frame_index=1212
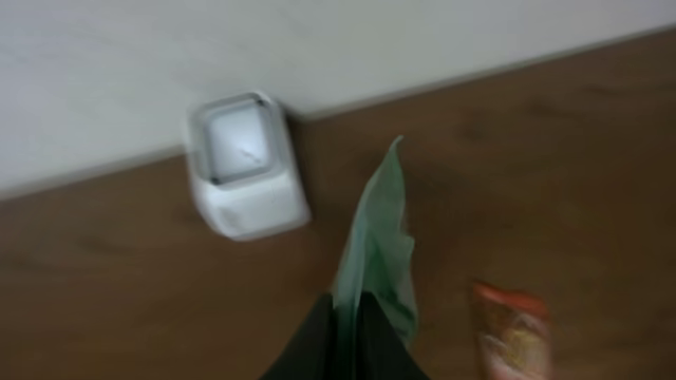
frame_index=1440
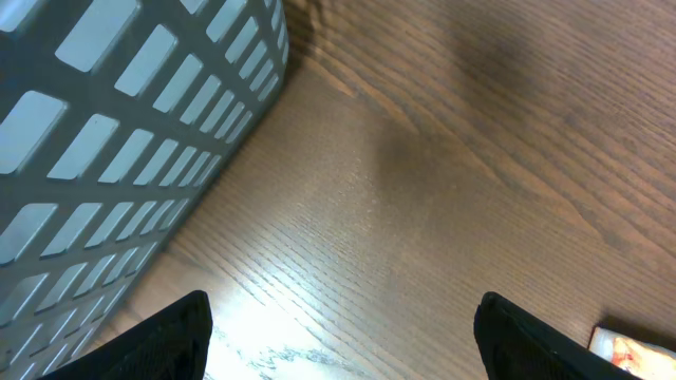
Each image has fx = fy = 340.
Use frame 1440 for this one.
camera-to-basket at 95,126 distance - 11 centimeters
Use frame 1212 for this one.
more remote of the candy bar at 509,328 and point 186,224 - point 186,224
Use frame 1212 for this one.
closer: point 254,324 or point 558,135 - point 254,324
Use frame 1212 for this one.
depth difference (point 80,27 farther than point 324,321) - 22 centimeters
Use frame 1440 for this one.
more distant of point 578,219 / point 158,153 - point 578,219
